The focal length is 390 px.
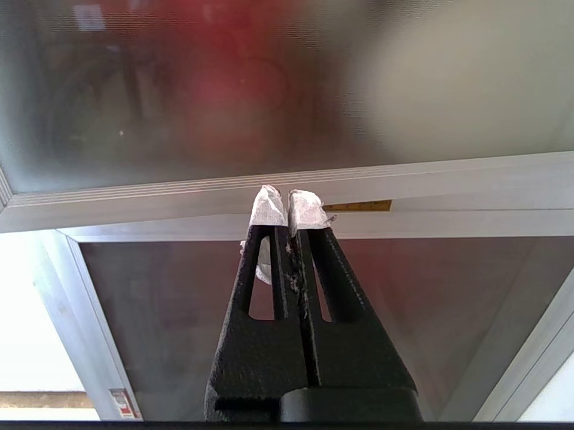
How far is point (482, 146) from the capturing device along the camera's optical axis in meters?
0.366

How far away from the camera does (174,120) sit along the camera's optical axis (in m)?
0.329

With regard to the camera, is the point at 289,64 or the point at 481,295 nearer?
the point at 289,64

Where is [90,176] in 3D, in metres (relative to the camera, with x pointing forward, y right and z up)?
(0.349, -0.187, 0.037)

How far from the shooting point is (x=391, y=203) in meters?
0.378

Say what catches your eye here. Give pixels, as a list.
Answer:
- smaller dark glass door [437, 311]

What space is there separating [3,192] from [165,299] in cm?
20.3

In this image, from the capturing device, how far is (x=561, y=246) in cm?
44.4

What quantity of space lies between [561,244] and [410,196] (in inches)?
8.00

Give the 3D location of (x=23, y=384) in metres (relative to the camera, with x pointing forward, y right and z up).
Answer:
(0.920, -0.680, -0.438)

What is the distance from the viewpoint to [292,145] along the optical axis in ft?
1.157

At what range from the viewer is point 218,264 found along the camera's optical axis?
41.5cm

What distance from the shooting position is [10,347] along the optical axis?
0.826 metres

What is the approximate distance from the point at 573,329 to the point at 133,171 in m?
0.577

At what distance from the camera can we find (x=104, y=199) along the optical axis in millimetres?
352

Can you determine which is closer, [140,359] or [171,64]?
[171,64]

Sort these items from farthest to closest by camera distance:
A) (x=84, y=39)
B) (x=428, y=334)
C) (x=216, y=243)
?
(x=428, y=334) > (x=216, y=243) > (x=84, y=39)

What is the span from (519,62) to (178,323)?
0.442 meters
